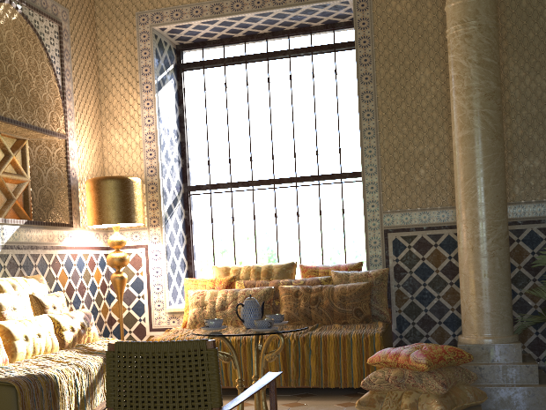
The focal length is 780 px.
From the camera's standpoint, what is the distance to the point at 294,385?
8927 millimetres

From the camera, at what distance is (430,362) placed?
757cm

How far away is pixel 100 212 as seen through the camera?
32.5ft

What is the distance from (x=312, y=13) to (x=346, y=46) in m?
0.76

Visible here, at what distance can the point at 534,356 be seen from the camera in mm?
9686

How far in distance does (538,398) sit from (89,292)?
5.77 meters

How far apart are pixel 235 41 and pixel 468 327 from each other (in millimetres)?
5509

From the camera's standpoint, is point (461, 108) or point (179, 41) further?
point (179, 41)

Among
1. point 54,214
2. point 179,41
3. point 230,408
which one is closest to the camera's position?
point 230,408

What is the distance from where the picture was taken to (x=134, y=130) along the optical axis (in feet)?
36.4

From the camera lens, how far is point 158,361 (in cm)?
409

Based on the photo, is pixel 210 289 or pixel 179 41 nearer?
pixel 210 289

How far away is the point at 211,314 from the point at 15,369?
137 inches

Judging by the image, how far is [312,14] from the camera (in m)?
11.0

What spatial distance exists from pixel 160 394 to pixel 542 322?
6.91 m

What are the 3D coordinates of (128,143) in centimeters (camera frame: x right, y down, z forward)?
(-206, -87, 1110)

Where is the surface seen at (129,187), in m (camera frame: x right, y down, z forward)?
(-1.84, -0.23, 10.01)

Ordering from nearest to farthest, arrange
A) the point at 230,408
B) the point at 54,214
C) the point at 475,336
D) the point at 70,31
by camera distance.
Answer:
1. the point at 230,408
2. the point at 475,336
3. the point at 54,214
4. the point at 70,31

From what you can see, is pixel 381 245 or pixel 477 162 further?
pixel 381 245

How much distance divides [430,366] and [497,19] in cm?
422

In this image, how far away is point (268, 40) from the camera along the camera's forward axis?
12.1 metres

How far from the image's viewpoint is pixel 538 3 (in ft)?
32.6

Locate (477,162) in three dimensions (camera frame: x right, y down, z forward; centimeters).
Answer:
(233, -47, 909)
